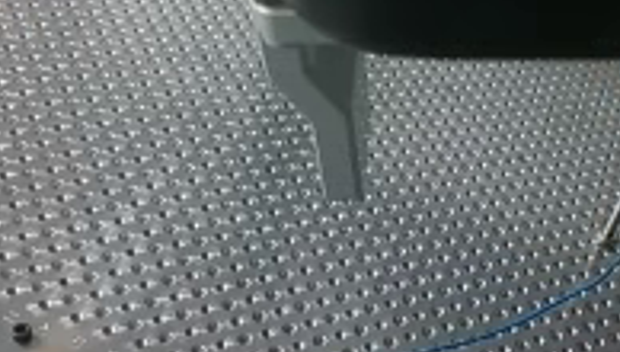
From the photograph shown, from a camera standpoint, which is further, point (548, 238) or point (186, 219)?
point (548, 238)

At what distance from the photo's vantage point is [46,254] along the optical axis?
619 millimetres

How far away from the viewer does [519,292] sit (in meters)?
0.662

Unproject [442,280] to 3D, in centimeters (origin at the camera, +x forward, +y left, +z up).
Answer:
(66.1, -9.0, -7.1)

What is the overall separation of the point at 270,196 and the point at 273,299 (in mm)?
95

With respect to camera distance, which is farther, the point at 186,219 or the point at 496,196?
the point at 496,196

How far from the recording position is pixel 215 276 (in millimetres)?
628

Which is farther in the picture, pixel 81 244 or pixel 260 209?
pixel 260 209

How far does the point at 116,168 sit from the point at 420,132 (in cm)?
24.1

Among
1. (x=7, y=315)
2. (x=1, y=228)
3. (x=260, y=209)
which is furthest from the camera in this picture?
(x=260, y=209)

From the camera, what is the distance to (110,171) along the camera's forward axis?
685 mm

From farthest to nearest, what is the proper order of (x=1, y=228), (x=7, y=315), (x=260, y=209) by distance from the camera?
(x=260, y=209) → (x=1, y=228) → (x=7, y=315)

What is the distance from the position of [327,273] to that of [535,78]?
345 mm

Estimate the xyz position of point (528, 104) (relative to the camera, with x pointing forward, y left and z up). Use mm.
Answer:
(846, -194, 64)

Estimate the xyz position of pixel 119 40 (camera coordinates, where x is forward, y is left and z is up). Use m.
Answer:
(0.803, 0.149, 0.109)

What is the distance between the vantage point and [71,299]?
59.7 cm

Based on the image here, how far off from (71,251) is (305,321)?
0.148 metres

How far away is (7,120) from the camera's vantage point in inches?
27.82

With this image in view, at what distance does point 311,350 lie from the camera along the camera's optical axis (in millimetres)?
595

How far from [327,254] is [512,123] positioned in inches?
9.80

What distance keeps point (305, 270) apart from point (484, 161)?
203mm

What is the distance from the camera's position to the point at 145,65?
2.572ft

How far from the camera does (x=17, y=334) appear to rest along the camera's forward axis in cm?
56.8
